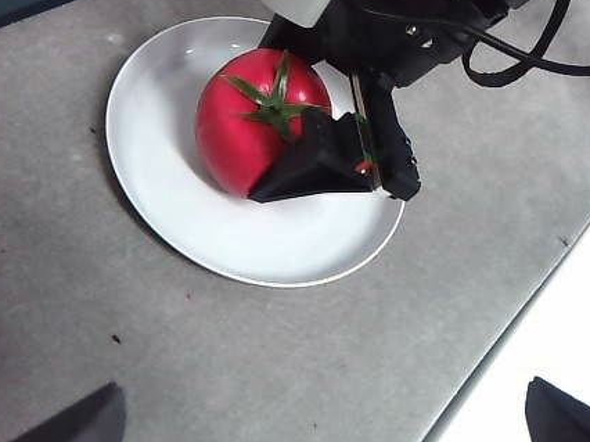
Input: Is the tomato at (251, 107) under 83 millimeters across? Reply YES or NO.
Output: YES.
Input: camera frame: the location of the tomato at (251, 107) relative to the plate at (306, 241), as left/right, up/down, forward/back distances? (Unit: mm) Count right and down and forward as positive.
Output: (-28, -72, -43)
